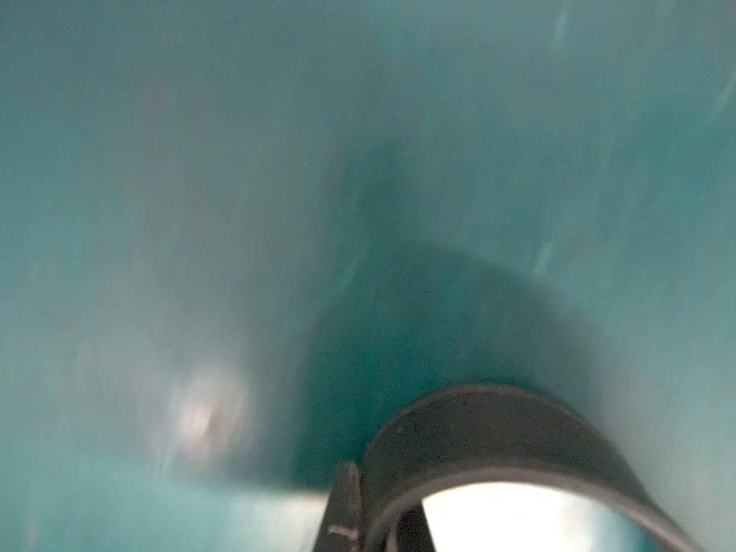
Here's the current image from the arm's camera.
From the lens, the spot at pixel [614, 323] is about 9.2 cm away.
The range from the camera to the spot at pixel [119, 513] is 10.1 cm.
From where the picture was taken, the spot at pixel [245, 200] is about 8.7 cm away.
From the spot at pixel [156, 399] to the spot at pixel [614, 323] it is 10.8 cm.
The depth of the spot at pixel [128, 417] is 9.6 cm.
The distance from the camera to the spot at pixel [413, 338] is 9.2 cm.
